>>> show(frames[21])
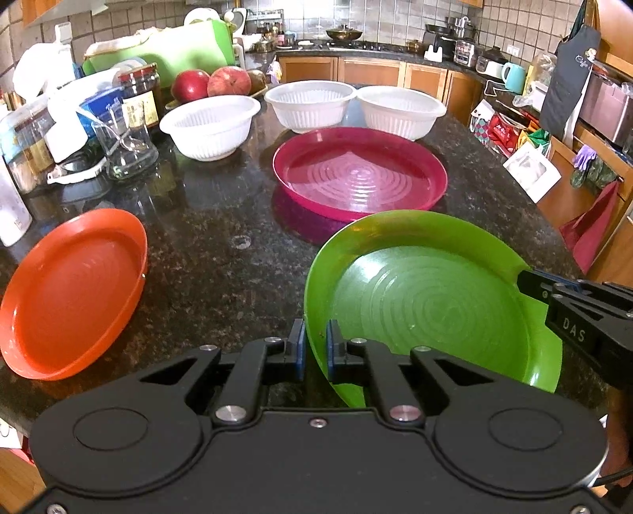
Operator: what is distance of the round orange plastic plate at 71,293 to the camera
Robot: Somewhere near 0.190 meters.
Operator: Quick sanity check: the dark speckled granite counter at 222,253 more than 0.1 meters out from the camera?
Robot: Yep.
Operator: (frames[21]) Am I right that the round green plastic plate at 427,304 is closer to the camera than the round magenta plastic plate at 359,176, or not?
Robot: Yep.
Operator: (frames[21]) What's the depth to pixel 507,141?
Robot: I'd say 1.633 meters.
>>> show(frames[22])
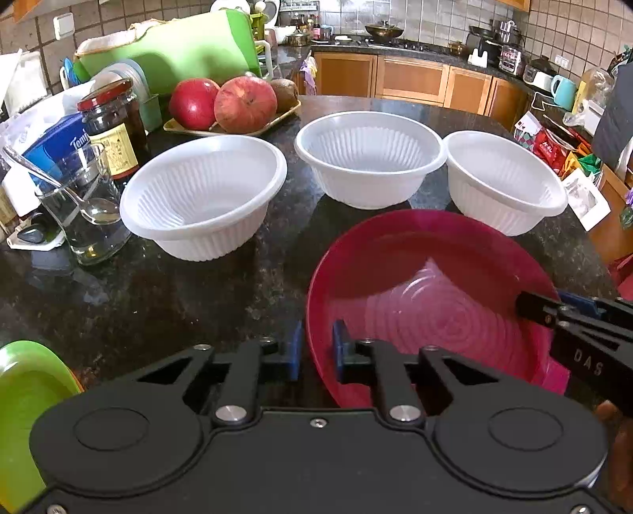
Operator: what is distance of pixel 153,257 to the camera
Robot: 0.220 meters, roughly.
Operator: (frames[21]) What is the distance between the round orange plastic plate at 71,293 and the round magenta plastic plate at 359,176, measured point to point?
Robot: Around 0.311 meters.
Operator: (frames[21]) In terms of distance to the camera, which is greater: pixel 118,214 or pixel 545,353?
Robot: Pixel 118,214 is deeper.
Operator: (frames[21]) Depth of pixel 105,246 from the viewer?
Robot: I'd estimate 0.226 meters.
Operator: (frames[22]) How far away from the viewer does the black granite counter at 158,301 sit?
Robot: The depth is 0.193 meters.
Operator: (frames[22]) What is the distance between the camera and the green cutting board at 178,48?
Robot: That's 0.380 meters.
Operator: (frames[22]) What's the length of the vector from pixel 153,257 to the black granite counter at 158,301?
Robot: Estimated: 0.048 meters.
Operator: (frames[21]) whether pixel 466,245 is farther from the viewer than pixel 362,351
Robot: Yep.
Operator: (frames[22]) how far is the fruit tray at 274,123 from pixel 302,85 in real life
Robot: About 1.434 meters apart.
